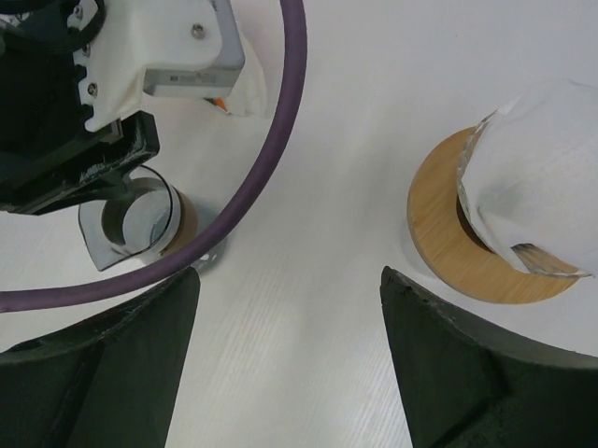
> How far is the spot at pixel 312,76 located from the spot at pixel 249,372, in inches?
about 13.0 in
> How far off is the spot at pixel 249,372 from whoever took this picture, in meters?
about 0.362 m
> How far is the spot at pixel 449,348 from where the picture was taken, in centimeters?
about 8.4 cm
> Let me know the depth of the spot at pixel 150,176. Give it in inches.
about 10.9 in
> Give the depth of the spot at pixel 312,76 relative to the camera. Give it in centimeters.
about 42.1 cm
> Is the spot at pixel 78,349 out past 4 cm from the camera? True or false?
true
